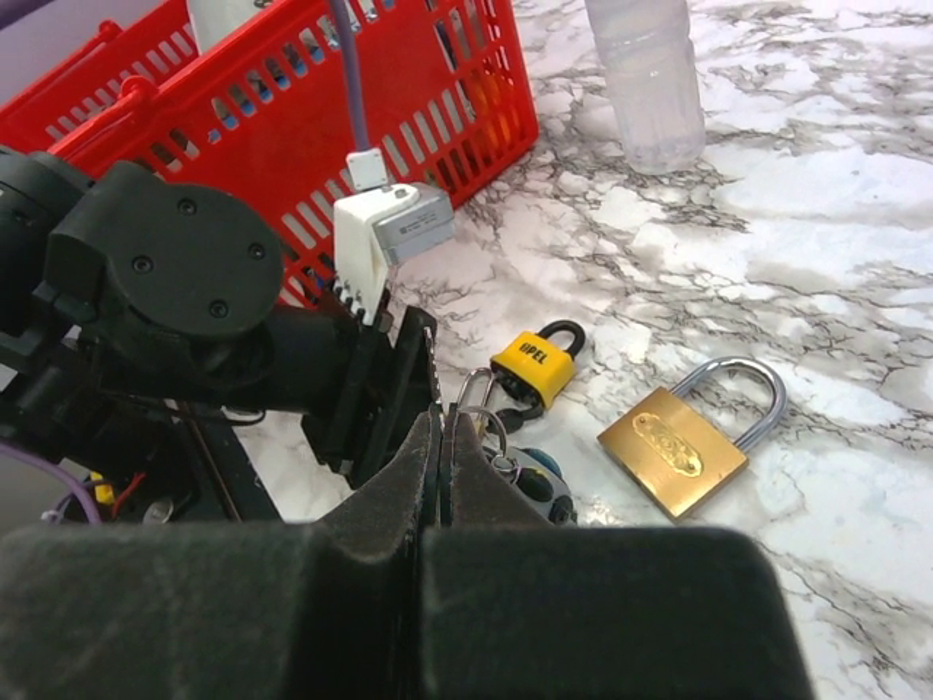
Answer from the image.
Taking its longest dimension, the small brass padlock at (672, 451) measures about 10 cm.
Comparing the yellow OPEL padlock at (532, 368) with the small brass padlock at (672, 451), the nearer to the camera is the small brass padlock.
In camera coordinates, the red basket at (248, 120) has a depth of 40 cm.
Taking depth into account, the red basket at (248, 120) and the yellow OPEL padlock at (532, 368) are 27 cm apart.
